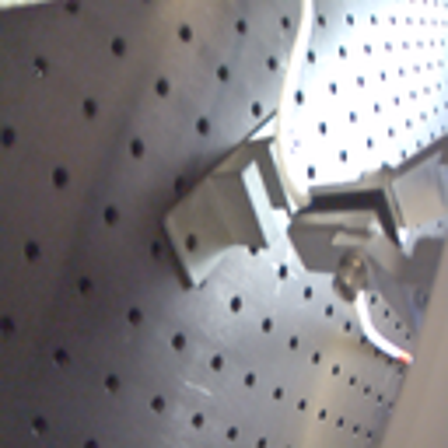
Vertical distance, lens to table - 148 millimetres
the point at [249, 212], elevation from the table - 24 millimetres
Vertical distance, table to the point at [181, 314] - 0 millimetres
